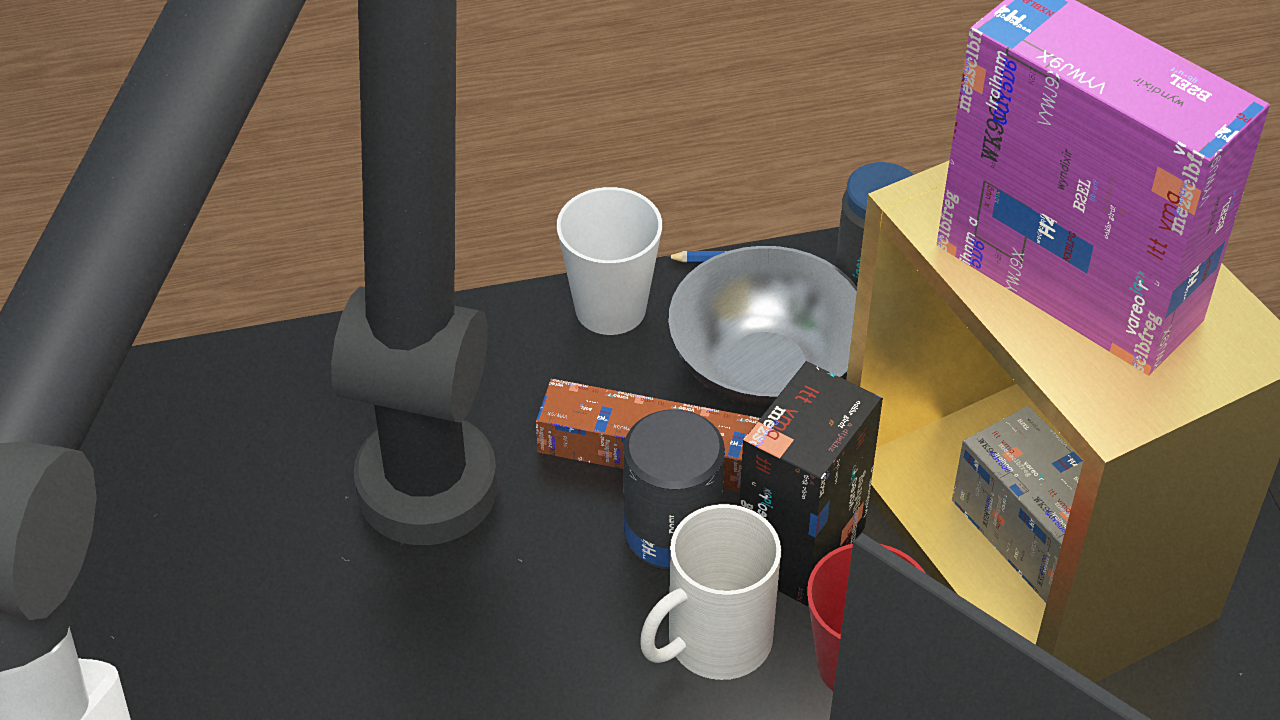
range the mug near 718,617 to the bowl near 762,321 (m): 0.4
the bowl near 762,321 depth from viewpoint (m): 1.8
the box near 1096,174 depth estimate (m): 1.3
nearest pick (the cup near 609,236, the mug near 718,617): mug
